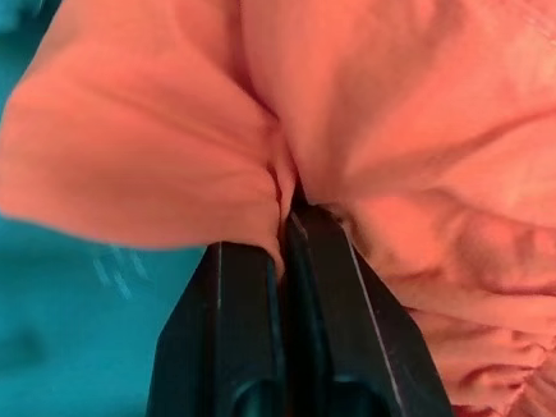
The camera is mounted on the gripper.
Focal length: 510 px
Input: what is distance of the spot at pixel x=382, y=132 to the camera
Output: 7.8 cm
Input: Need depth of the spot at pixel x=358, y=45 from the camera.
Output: 7.6 cm
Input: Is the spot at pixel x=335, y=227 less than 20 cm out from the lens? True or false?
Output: True
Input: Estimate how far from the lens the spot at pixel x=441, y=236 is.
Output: 8.8 cm
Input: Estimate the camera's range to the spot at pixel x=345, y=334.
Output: 6.5 cm
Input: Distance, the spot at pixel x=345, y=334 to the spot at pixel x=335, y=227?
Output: 1.8 cm
